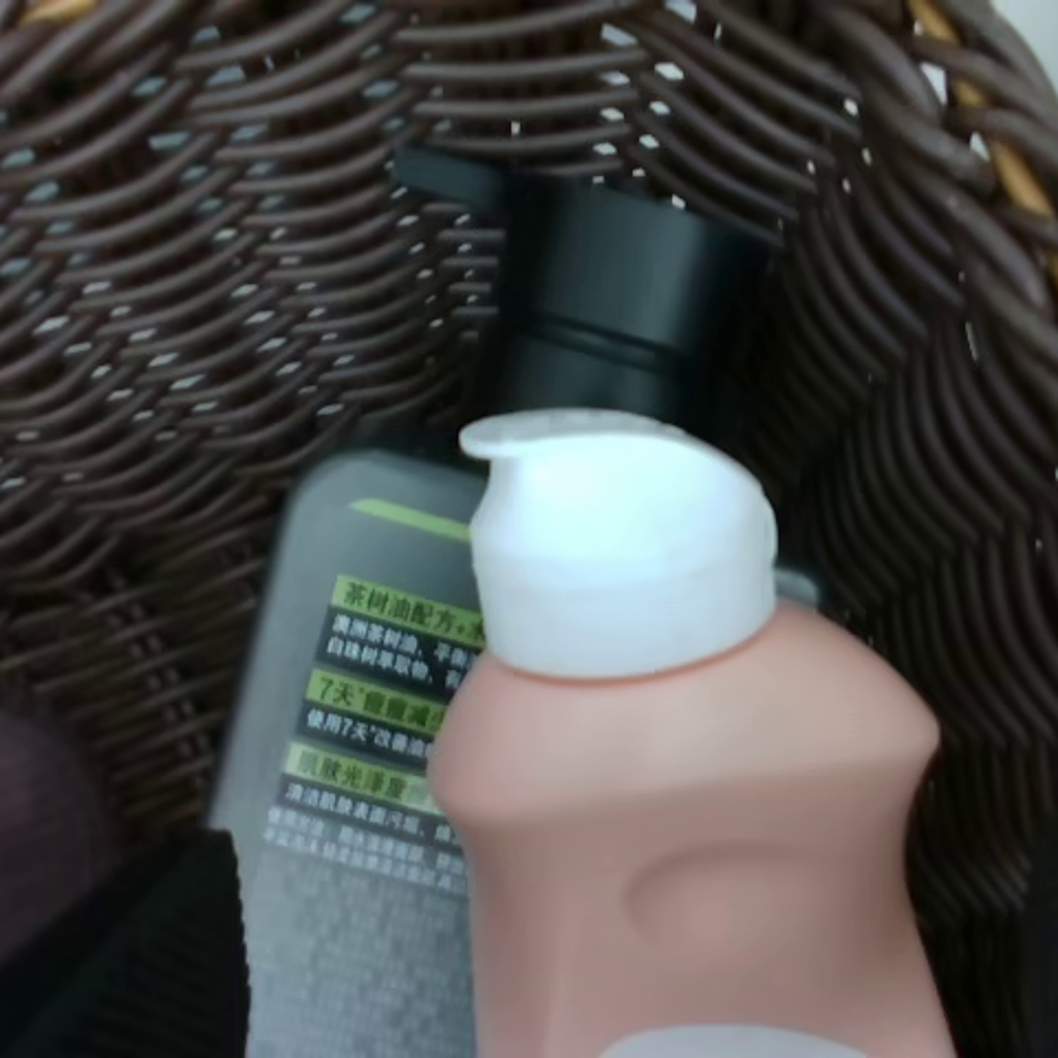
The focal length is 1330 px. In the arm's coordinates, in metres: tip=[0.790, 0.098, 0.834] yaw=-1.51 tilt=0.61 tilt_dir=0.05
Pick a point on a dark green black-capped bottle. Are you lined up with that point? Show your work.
Dark green black-capped bottle: at (375, 730)
Going straight down, the gripper lands at: (633, 862)
Error right in the picture ≈ -0.026 m
Error up in the picture ≈ 0.013 m
Picture right, in the arm's axes = (cos(yaw), sin(yaw)) = (cos(-1.51), sin(-1.51)) = (0.061, -0.998)
Picture up, in the arm's axes = (-sin(yaw), cos(yaw)) = (0.998, 0.061)
Move = error right · picture right + error up · picture up = -0.026 · (0.061, -0.998) + 0.013 · (0.998, 0.061) = (0.011, 0.027) m
Goal = tip + move = (0.790, 0.098) + (0.011, 0.027) = (0.801, 0.125) m
Distance to move = √(0.011² + 0.027²) = 0.029 m
Lined up (within 0.02 m)? 0.029 ≥ 0.02, so no
